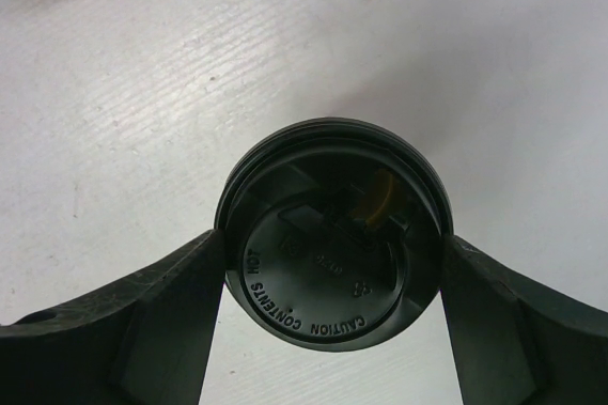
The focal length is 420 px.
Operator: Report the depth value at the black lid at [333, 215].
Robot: 14.0 cm.
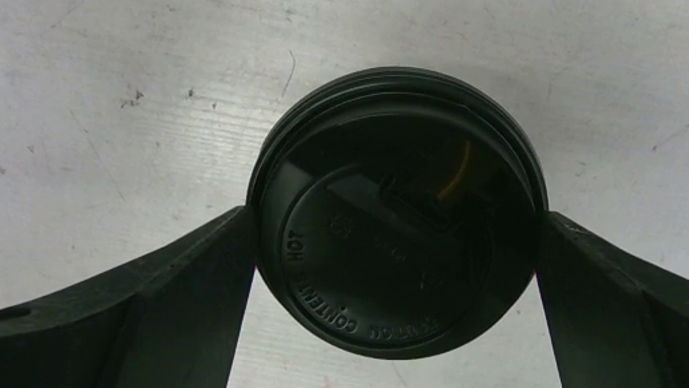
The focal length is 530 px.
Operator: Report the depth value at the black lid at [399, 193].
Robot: 14.0 cm.
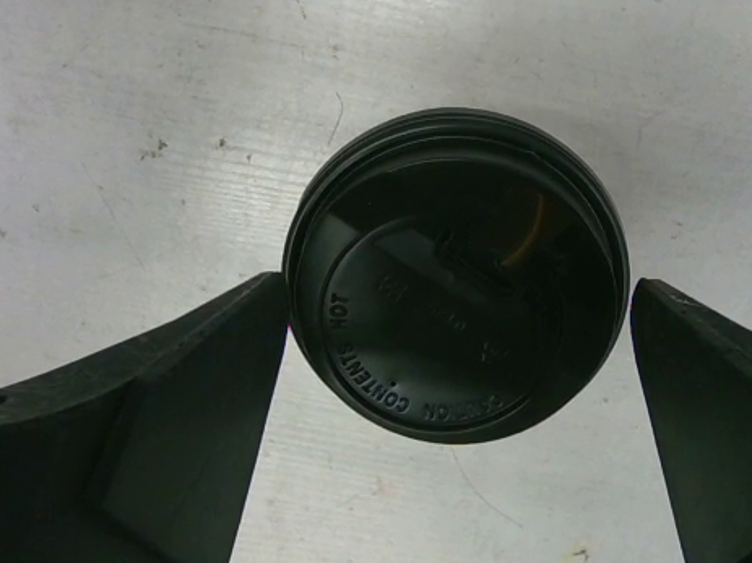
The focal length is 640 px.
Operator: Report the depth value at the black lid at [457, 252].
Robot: 14.2 cm.
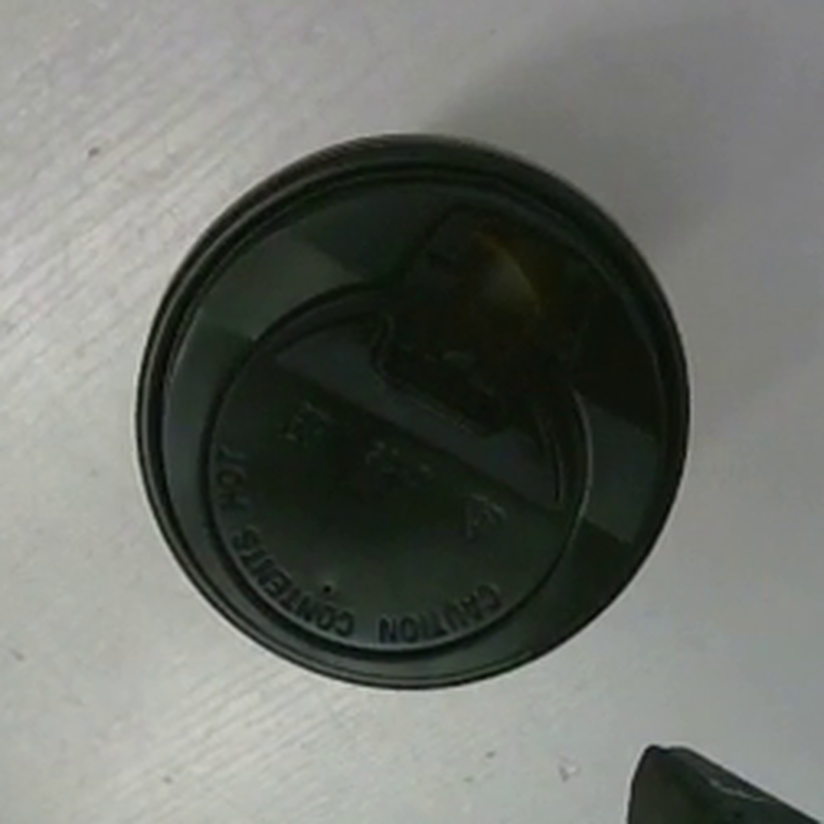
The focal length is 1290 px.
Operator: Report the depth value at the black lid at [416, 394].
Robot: 19.7 cm.
